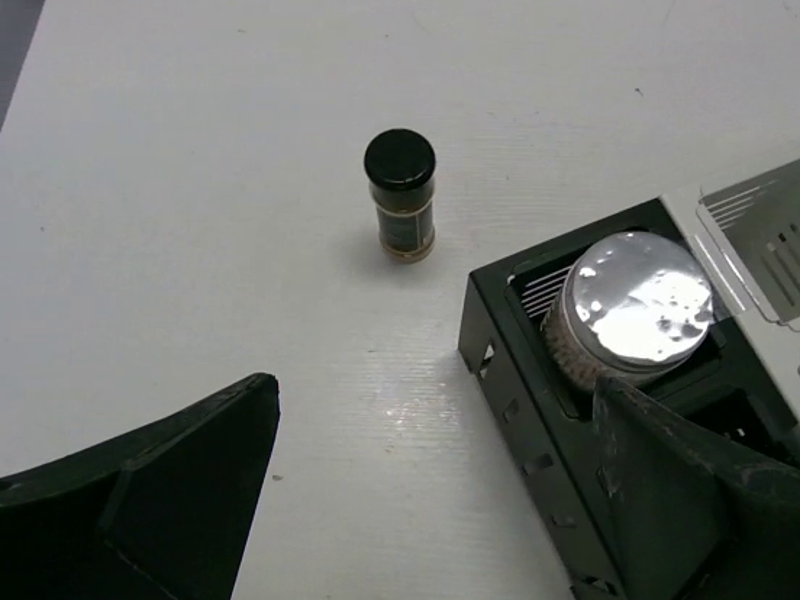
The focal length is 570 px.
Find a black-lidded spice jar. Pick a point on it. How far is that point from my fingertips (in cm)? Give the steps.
Where the fingertips would meet: pixel (432, 388), depth ≈ 14.9 cm
Black-lidded spice jar: pixel (400, 155), depth ≈ 32.2 cm
Ahead = object depth - fingertip depth = 32.2 - 14.9 = 17.3 cm
Right of the fingertips ≈ -2.4 cm
Down from the fingertips ≈ -11.2 cm
Distance = √(ahead² + right² + down²) = √(17.3² + (-2.4)² + (-11.2)²) = 20.7 cm
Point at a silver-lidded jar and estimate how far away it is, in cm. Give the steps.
Pixel: (629, 315)
Edge pixels: (566, 374), (688, 252)
Apparent size = √((688 - 566)² + (374 - 252)²) = 173 px
Actual size ≈ 7.2 cm
Depth = focal length × actual size / apparent size = 570 × 7.2 / 173 = 23.7 cm
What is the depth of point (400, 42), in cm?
47.7
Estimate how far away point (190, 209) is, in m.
0.42
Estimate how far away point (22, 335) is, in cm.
38.8
